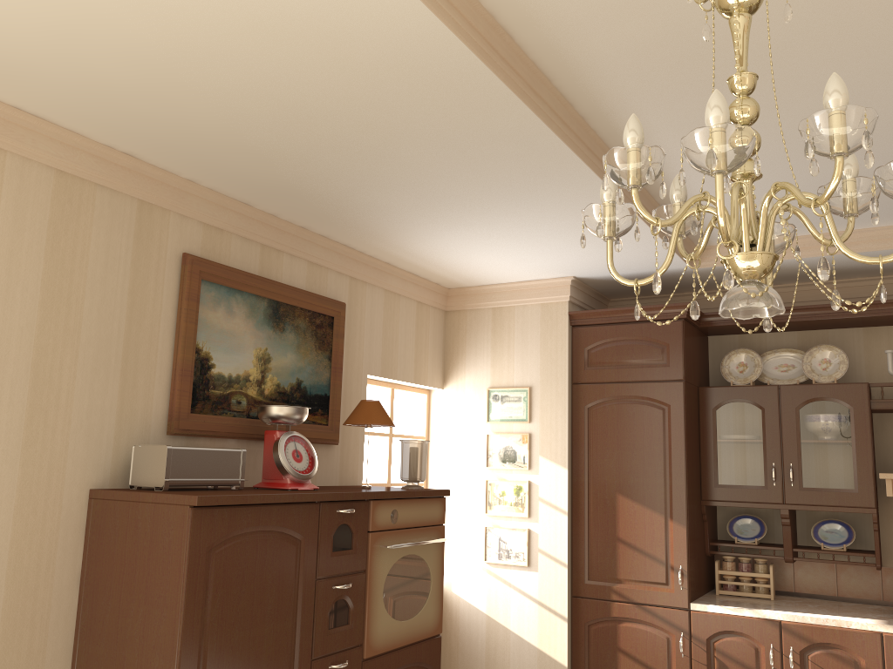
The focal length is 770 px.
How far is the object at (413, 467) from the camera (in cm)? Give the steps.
Opposite edges: (415, 439), (414, 490)
Physical size: about 23.3 cm
Apparent size = sqrt((415 - 414)^2 + (490 - 439)^2) = 51 px
Distance from the camera = focal length * physical size / apparent size = 770 * 23.3 / 51 = 351.8 cm
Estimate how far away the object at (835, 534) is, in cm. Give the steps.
Opposite edges: (811, 534), (855, 534)
Physical size: about 22.2 cm
Apparent size = 855 - 811 = 44 px
Distance from the camera = focal length * physical size / apparent size = 770 * 22.2 / 44 = 388.5 cm
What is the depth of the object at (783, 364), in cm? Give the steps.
Opposite edges: (758, 377), (808, 377)
Physical size: about 26.3 cm
Apparent size = 808 - 758 = 50 px
Distance from the camera = focal length * physical size / apparent size = 770 * 26.3 / 50 = 405.0 cm
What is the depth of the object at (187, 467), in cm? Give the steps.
Opposite edges: (130, 466), (245, 472)
Physical size: about 40.5 cm
Apparent size = sqrt((245 - 130)^2 + (472 - 466)^2) = 115 px
Distance from the camera = focal length * physical size / apparent size = 770 * 40.5 / 115 = 271.2 cm
